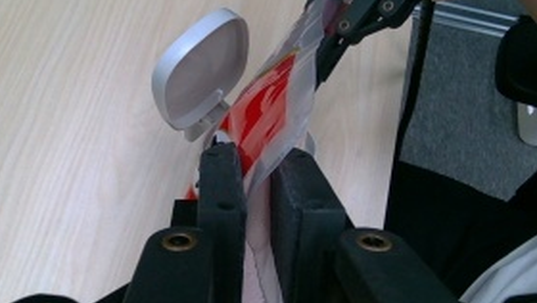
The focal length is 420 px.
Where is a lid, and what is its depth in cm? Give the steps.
Pixel: (200, 68)
Edge pixels: (159, 109), (246, 23)
Apparent span = √((246 − 159)² + (109 − 23)²) = 122 px
True span ≈ 7.5 cm
Distance from the camera = focal length × true span / apparent span = 420 × 7.5 / 122 = 25.8 cm
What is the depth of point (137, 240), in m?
0.378
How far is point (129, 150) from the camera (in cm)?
40.6
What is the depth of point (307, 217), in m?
0.083
